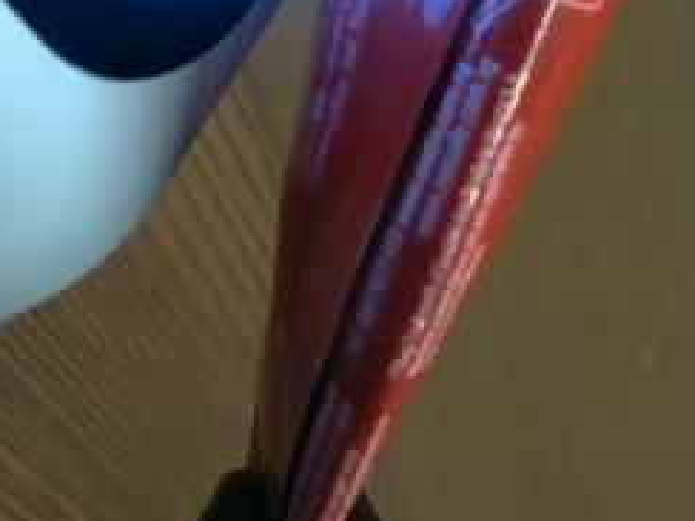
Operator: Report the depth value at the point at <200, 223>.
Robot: The depth is 0.215 metres.
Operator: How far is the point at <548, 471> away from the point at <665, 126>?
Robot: Just about 0.236 metres.
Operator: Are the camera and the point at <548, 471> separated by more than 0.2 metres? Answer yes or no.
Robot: yes
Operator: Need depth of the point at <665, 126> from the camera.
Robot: It's about 0.238 metres away.
